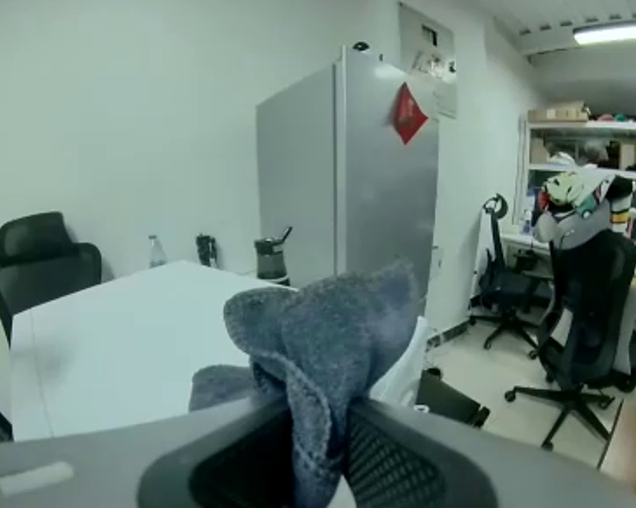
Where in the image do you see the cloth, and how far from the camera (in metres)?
(322, 339), 0.092 metres

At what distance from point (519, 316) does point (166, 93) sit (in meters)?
2.740

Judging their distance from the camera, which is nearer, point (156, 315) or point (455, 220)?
point (156, 315)

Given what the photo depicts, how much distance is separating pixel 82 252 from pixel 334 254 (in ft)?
3.278

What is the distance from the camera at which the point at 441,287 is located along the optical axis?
1656 mm

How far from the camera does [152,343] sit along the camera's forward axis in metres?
0.223

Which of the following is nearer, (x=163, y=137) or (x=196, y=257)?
(x=163, y=137)

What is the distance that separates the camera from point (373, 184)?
29.49 inches

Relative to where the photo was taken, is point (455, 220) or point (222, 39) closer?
point (222, 39)

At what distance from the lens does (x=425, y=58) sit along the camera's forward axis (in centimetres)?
121.5

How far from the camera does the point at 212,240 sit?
44.26 inches

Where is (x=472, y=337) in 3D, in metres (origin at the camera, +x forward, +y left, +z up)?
(1.856, -1.235, -0.664)

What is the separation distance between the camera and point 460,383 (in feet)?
4.615

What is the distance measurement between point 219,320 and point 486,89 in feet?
7.150

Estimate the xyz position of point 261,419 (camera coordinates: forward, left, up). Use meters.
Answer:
(0.079, 0.020, -0.056)

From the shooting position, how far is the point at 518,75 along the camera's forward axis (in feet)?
6.817

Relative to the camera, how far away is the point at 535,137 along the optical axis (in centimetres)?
212.2

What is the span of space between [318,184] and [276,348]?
2.407 feet
